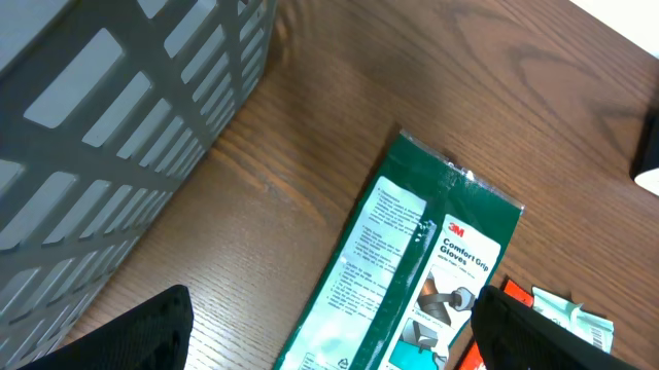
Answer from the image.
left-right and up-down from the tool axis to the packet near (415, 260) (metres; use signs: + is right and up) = (0.07, -0.11)
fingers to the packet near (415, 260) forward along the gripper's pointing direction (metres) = 0.16
